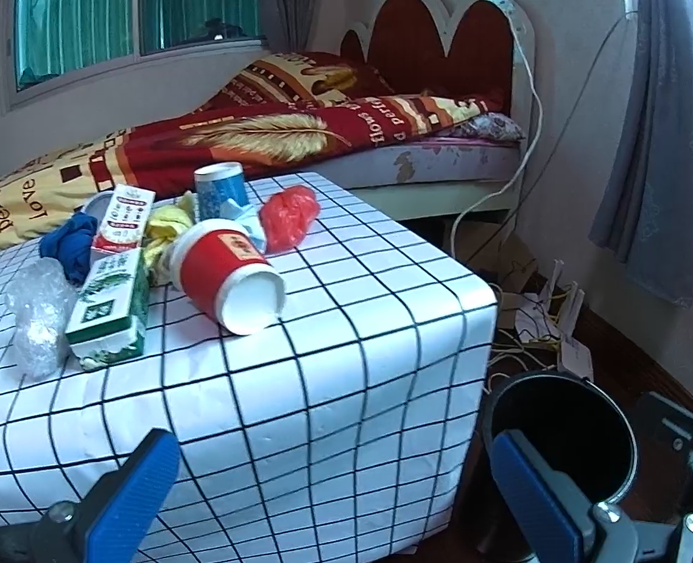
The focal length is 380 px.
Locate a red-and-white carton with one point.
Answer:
(126,221)

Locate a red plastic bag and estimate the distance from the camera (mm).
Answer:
(289, 216), 366 mm

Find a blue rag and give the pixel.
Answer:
(72,243)

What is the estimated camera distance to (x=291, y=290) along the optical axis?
0.31 metres

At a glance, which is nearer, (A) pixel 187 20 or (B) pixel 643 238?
(B) pixel 643 238

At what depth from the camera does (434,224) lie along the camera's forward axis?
115.0 centimetres

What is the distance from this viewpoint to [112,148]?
2.224 ft

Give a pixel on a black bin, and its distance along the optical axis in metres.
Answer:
(562, 447), 0.502 metres

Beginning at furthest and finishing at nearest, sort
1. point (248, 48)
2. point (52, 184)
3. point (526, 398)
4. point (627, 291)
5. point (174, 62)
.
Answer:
point (248, 48)
point (174, 62)
point (627, 291)
point (52, 184)
point (526, 398)

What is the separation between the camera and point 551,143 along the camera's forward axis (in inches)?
37.34

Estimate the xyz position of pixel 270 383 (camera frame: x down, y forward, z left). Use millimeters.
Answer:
(66, 231, 49)

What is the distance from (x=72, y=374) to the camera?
0.22 meters

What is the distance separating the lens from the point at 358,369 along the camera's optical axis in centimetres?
25.4

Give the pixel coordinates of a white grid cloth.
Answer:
(282, 428)

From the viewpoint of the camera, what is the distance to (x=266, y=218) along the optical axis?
1.189 ft

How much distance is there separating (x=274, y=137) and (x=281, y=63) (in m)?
1.10

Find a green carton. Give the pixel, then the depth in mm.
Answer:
(108, 307), 234 mm

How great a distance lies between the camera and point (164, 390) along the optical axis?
212 millimetres

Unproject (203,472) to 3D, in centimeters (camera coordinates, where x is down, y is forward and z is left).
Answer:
(13.3, 22.4, 10.1)

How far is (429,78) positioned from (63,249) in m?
1.38

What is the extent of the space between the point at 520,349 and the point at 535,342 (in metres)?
0.05

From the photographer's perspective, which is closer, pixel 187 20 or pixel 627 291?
pixel 627 291

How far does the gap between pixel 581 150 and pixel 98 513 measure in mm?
1160
